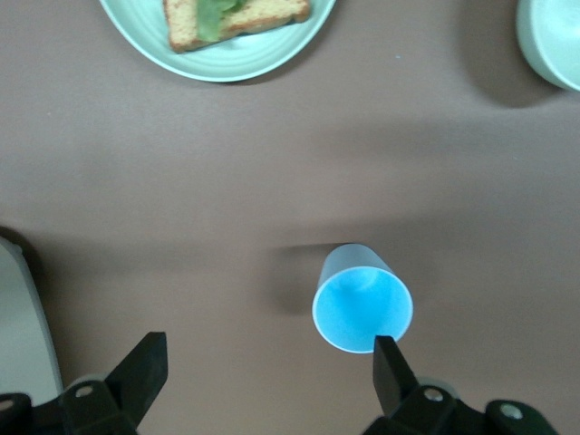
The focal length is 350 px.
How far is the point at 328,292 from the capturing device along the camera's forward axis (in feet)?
1.126

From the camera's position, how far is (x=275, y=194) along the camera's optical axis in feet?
1.101

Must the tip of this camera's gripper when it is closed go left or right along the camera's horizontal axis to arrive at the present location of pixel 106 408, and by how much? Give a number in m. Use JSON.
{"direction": "left", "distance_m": 0.040}

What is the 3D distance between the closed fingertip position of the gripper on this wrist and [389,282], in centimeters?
18.1

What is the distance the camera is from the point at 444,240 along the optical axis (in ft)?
1.130

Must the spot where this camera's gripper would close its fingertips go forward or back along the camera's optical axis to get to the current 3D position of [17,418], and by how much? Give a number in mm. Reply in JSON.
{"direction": "back", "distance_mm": 70}

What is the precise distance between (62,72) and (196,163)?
13.9 centimetres

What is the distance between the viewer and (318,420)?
16.10 inches

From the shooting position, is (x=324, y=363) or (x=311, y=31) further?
(x=324, y=363)

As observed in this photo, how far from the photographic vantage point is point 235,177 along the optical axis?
332mm

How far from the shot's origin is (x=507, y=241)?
1.125 feet

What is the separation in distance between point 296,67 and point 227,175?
4.52 inches

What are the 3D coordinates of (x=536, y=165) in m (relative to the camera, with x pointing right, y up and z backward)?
(0.225, 0.052, -0.322)

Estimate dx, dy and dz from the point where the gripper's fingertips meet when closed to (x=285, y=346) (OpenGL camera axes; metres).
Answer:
(0.003, -0.074, -0.218)

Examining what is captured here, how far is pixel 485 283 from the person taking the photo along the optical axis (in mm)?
356

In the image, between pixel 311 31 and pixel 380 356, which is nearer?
pixel 380 356

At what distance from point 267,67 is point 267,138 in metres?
0.061

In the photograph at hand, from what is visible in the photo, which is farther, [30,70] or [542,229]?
[542,229]

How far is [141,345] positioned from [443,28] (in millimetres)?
321

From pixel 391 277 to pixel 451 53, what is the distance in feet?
0.648

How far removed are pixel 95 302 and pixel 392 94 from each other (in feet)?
1.194

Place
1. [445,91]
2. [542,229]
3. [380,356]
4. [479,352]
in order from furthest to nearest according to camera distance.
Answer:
[479,352]
[542,229]
[445,91]
[380,356]

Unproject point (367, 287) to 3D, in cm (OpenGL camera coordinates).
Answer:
(7.6, -6.7, -35.6)

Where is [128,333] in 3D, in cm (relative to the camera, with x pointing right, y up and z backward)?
(-18.0, -12.3, -38.2)

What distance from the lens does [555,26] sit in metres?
0.281

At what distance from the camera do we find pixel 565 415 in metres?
0.398

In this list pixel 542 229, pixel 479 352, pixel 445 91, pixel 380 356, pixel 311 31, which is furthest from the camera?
pixel 479 352
